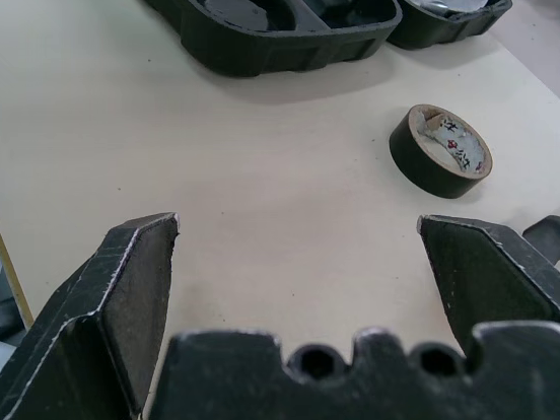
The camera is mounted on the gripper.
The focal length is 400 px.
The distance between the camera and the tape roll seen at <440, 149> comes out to 22.0 centimetres.
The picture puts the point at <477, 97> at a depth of 27.9 centimetres.
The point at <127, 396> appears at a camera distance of 6.4 centimetres.
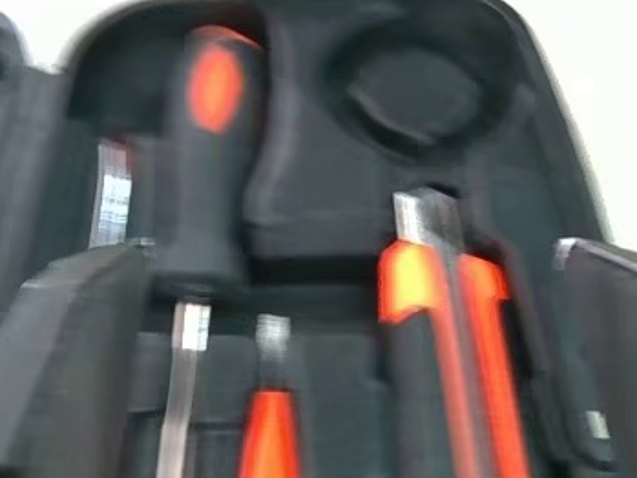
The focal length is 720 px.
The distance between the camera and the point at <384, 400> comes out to 15.9 centimetres.
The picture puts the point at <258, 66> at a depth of 21.3 centimetres.
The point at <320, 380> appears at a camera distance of 15.9 centimetres.
